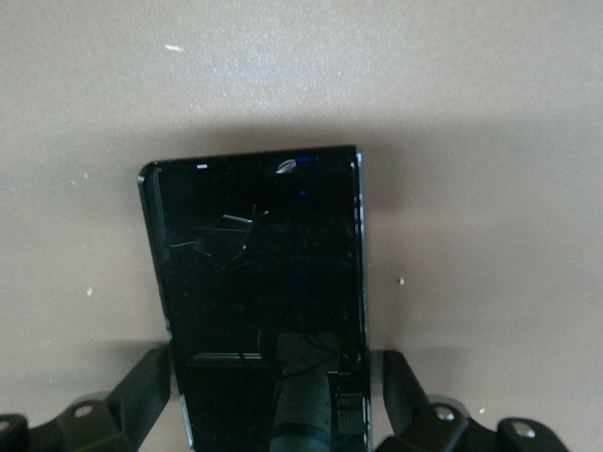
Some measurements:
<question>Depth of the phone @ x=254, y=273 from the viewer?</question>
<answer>11.7 cm.</answer>
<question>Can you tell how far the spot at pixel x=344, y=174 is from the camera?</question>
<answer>10.8 cm from the camera.</answer>
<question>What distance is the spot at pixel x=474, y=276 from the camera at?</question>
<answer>Maybe 13.2 cm.</answer>
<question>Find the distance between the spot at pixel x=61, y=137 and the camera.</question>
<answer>12.1 cm, roughly.</answer>
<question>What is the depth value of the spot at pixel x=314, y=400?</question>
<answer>I'd say 12.7 cm.</answer>
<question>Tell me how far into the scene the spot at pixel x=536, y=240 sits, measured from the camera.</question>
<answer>About 12.8 cm from the camera.</answer>
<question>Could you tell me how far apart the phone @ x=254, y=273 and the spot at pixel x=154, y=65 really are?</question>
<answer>That's roughly 7.3 cm.</answer>
